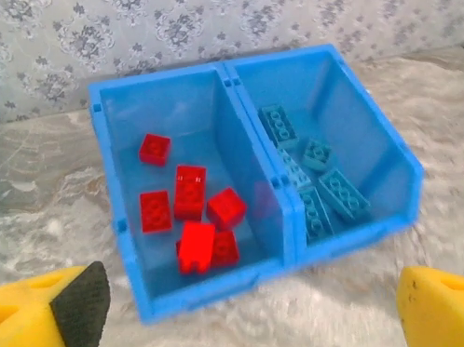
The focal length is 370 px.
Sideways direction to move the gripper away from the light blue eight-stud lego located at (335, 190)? left
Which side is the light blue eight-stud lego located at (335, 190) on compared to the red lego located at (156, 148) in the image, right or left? right
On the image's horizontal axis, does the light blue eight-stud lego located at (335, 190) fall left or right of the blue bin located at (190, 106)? right
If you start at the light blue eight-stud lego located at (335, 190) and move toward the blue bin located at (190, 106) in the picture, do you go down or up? up
